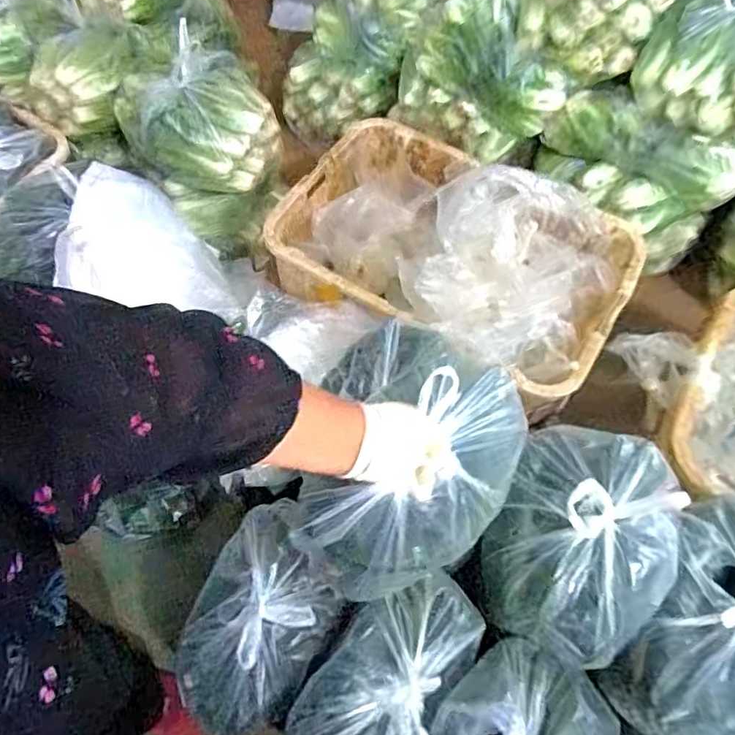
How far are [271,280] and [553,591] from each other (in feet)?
2.620

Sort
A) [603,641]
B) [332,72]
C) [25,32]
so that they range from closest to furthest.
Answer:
1. [603,641]
2. [25,32]
3. [332,72]

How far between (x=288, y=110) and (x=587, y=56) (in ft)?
2.808

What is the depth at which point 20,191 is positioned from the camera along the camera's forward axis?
1040 millimetres

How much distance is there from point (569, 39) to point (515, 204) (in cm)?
44.0

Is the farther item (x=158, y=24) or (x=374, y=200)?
(x=158, y=24)

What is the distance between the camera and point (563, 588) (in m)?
0.809

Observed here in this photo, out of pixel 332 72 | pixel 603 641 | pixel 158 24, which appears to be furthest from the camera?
pixel 332 72

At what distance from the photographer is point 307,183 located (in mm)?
1219

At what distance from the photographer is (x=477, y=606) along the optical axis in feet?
2.907

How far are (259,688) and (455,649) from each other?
0.274 metres

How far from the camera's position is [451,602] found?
827 millimetres

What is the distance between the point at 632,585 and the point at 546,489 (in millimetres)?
146

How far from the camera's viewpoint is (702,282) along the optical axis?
1561 mm

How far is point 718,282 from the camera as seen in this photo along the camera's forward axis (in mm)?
1536

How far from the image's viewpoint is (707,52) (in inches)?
46.64

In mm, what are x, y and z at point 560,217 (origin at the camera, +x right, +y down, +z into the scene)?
(400, -335, 1265)

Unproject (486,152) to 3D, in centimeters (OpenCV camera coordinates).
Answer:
(30.8, -59.5, 153.6)

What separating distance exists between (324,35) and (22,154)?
1030mm

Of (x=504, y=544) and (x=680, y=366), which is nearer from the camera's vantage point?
(x=504, y=544)

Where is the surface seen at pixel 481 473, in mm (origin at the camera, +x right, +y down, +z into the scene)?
(115, 109, 651)

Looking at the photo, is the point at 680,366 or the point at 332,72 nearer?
the point at 680,366

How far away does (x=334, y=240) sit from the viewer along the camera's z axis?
127.0 centimetres
